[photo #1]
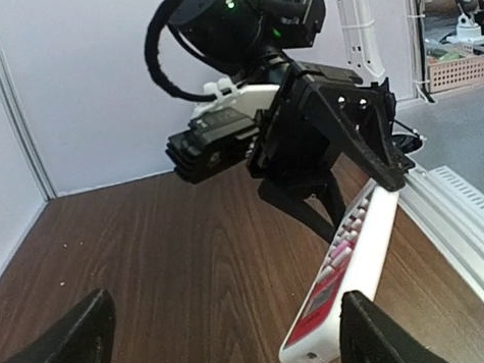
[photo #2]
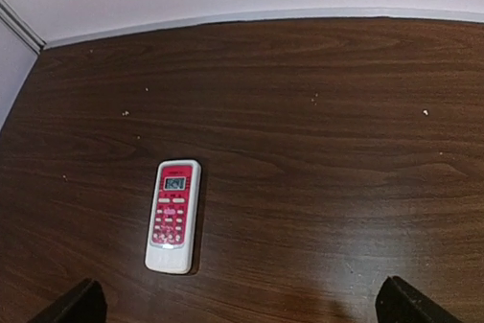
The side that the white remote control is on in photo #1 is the right.
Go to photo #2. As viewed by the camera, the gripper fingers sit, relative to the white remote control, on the right.
